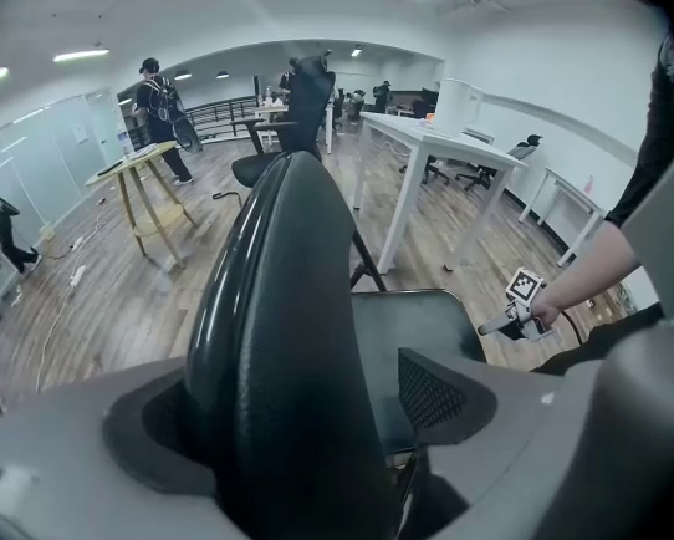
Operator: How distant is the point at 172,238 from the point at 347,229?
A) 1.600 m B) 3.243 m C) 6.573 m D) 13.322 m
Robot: A
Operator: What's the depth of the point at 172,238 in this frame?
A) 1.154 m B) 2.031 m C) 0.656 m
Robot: A
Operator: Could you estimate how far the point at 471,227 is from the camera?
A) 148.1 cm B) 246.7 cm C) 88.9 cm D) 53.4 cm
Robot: C
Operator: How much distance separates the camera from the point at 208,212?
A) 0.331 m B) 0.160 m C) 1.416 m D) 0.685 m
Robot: C
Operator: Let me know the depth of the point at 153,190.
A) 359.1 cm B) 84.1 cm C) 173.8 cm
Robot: C
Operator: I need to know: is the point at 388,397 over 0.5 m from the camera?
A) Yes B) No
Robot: B
